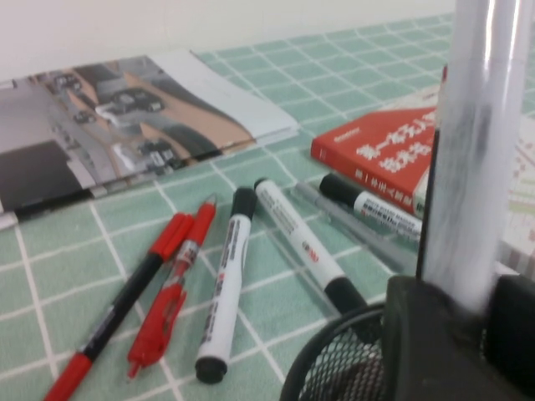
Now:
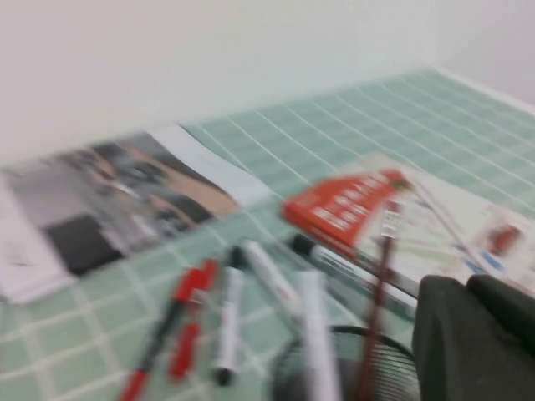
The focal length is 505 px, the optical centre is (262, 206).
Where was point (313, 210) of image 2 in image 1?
[354, 149]
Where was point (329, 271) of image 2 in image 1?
[377, 225]
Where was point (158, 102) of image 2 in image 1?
[162, 19]
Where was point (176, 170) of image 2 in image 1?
[178, 97]
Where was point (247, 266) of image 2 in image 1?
[264, 215]
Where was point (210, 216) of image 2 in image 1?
[216, 152]
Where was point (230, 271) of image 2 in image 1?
[238, 220]
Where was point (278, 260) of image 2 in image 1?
[305, 209]
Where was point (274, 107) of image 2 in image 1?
[308, 37]
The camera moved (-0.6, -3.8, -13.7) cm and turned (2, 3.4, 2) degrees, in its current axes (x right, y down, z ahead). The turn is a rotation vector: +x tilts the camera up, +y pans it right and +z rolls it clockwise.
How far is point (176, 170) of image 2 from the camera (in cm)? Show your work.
Same point in image 1: (178, 97)
Lens distortion: small
With the camera's turn undone = (178, 97) rotated by (-2, -3.4, -2) degrees = (144, 118)
Shift in y = 118 - 170 = -52 px
Pixels from centre = 118 - 206 = -88 px
Depth = (focal length * move down - pixels from centre * move ahead) / shift = (505 * (-3.8) - (-88) * (-13.7)) / (-52) = (-1919 - 1205.6) / (-52) = -3124.6 / (-52) = 60.1 cm
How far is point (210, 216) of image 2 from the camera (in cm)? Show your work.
Same point in image 1: (216, 152)
Lens distortion: small
With the camera's turn undone = (216, 152) rotated by (-2, -3.4, -2) degrees = (184, 172)
Shift in y = 172 - 216 = -44 px
Pixels from centre = 172 - 206 = -34 px
Depth = (focal length * move down - pixels from centre * move ahead) / shift = (505 * (-3.8) - (-34) * (-13.7)) / (-44) = (-1919 - 465.8) / (-44) = -2384.8 / (-44) = 54.2 cm
